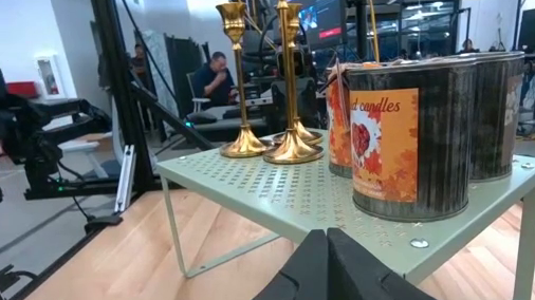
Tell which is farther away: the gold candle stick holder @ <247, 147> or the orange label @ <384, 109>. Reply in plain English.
In terms of distance to the camera, between the gold candle stick holder @ <247, 147> and the orange label @ <384, 109> the larger belongs to the gold candle stick holder.
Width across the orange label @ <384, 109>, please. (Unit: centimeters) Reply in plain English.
The estimated width of the orange label @ <384, 109> is 4 cm.
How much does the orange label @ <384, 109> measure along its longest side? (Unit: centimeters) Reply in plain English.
The overall length of the orange label @ <384, 109> works out to 6 cm.
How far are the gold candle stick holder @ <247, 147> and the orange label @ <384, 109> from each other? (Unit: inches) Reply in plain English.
Going straight from the gold candle stick holder @ <247, 147> to the orange label @ <384, 109> covers 10 in.
